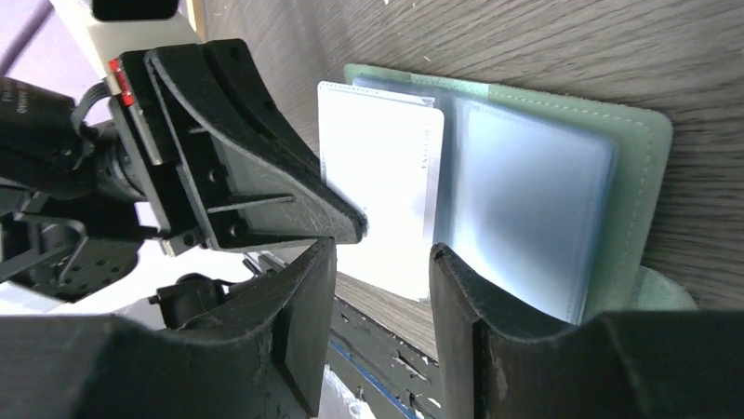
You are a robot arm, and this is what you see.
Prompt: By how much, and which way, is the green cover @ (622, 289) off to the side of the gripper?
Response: 2.6 inches right

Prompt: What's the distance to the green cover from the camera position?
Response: approximately 4.2 inches

